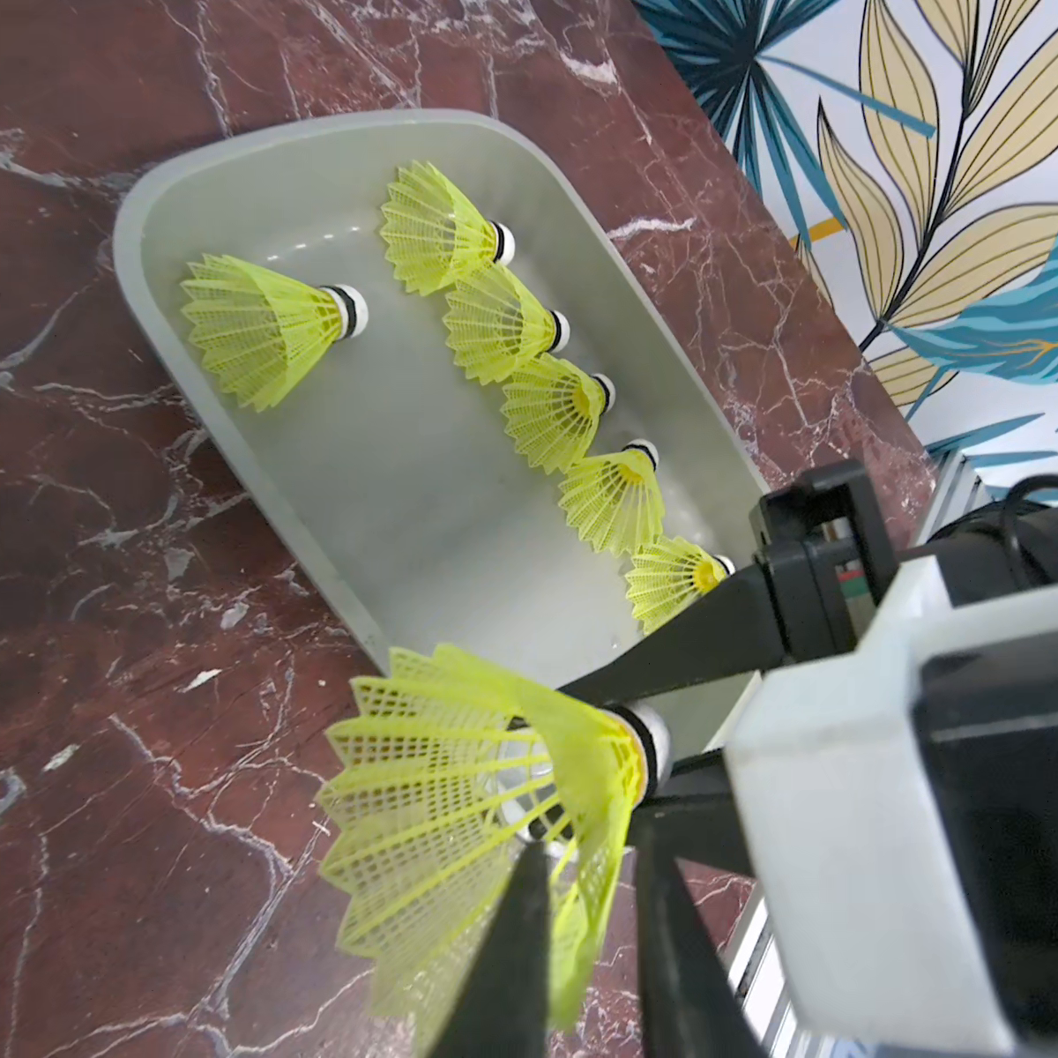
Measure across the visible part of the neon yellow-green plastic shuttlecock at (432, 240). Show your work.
Actual span: about 6.1 cm
Opposite edges: (400, 278), (467, 199)
Apparent span = sqrt((467 - 400)^2 + (278 - 199)^2) = 104 px
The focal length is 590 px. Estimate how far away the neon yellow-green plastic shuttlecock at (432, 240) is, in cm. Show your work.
Distance from the camera = focal length * actual span / apparent span = 590 * 6.1 / 104 = 34.6 cm
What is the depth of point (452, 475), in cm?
34.0
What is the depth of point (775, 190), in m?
0.67
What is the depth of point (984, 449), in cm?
68.3
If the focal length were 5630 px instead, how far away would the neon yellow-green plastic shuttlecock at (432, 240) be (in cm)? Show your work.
Distance from the camera = focal length * actual span / apparent span = 5630 * 6.1 / 104 = 330.2 cm
